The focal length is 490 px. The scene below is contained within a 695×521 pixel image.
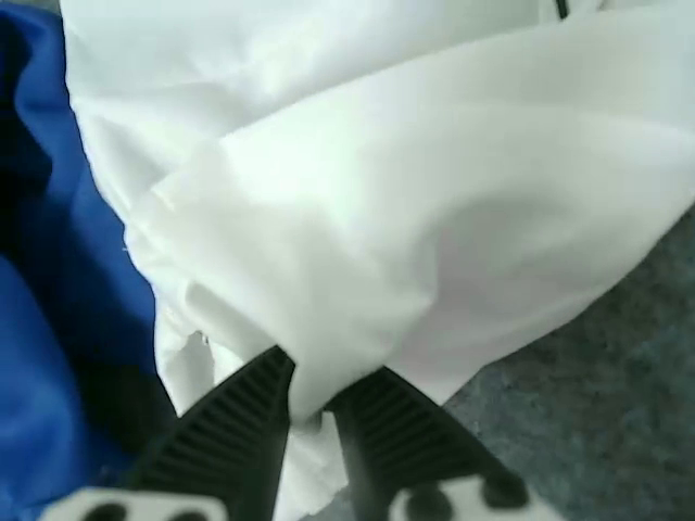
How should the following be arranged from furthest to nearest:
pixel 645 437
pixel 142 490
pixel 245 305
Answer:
pixel 645 437 → pixel 245 305 → pixel 142 490

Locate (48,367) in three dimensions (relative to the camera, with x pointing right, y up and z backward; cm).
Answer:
(-7.1, -2.5, -11.7)

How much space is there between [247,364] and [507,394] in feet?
0.25

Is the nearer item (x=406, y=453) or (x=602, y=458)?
(x=406, y=453)

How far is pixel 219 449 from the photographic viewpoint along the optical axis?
0.293 feet

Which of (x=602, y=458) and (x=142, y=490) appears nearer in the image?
(x=142, y=490)

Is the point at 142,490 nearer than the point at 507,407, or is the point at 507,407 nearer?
the point at 142,490

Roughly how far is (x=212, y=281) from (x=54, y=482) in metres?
0.06

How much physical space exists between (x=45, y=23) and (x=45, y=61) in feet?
0.04

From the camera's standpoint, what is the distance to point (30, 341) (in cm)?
11.6

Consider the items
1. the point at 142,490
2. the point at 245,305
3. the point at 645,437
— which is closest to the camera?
the point at 142,490

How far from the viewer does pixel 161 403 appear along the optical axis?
0.497 ft

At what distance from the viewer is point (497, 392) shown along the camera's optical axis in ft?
0.47

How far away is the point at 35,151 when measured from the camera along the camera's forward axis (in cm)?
13.5

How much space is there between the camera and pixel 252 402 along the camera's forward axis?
102 millimetres

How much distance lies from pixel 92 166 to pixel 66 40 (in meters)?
0.04

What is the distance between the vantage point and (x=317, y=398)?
0.390ft

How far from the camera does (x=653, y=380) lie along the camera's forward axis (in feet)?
0.45

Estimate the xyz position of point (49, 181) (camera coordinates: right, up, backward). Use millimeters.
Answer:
(-80, 22, -134)

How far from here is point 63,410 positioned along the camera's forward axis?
11.9 centimetres

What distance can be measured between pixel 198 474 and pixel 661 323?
12.7 cm

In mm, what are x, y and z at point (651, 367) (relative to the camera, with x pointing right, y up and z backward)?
(86, -30, -138)

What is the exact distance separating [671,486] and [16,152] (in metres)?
0.21
